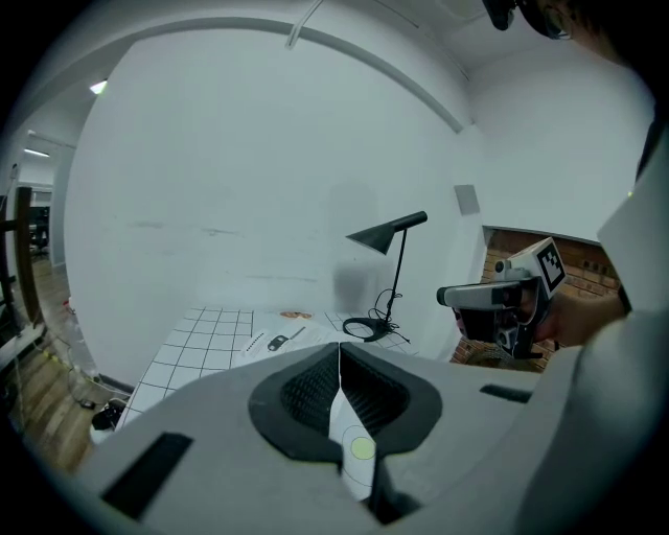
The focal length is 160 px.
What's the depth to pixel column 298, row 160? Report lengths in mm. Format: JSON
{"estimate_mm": 538}

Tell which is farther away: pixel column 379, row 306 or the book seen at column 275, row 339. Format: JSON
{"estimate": "pixel column 379, row 306"}

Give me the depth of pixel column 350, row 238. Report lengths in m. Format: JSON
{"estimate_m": 0.496}

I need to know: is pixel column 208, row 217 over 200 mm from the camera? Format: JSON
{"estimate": true}

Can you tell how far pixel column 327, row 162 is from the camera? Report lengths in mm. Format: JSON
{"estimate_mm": 579}

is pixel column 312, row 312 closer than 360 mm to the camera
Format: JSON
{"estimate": false}

